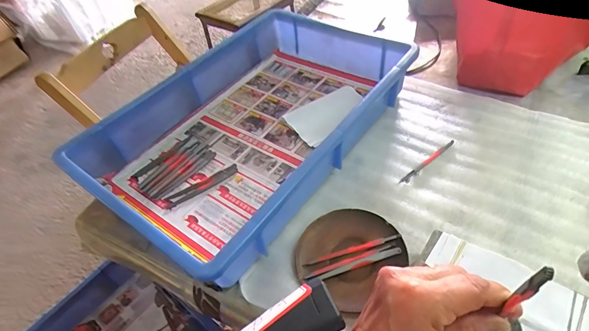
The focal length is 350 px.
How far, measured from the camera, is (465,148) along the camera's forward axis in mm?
461

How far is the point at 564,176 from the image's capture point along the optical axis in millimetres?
411

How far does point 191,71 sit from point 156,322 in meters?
0.456

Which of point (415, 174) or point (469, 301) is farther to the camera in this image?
point (415, 174)

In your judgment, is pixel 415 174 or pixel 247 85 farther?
pixel 247 85

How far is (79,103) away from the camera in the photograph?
92.1cm

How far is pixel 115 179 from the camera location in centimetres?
48.8

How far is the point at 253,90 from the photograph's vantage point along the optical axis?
1.972 ft

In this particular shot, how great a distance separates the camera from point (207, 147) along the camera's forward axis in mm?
509

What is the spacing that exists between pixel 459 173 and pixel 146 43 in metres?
1.684

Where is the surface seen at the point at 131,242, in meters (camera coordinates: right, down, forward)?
(-0.198, 0.094, 0.431)

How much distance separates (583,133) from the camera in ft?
1.489

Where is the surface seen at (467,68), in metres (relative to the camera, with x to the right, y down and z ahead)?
(0.267, -0.150, 0.535)

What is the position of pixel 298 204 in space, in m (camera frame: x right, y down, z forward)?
(0.005, 0.045, 0.404)

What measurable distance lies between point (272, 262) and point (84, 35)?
2.361 meters

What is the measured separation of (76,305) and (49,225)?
2.185 ft

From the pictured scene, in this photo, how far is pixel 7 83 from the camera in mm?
1422

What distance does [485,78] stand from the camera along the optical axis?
525 mm

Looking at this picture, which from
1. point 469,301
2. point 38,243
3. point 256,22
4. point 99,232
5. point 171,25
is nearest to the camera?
point 469,301

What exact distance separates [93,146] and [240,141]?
0.190 meters

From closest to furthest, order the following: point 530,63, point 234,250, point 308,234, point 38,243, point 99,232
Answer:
1. point 234,250
2. point 308,234
3. point 99,232
4. point 530,63
5. point 38,243

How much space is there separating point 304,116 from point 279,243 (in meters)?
0.212
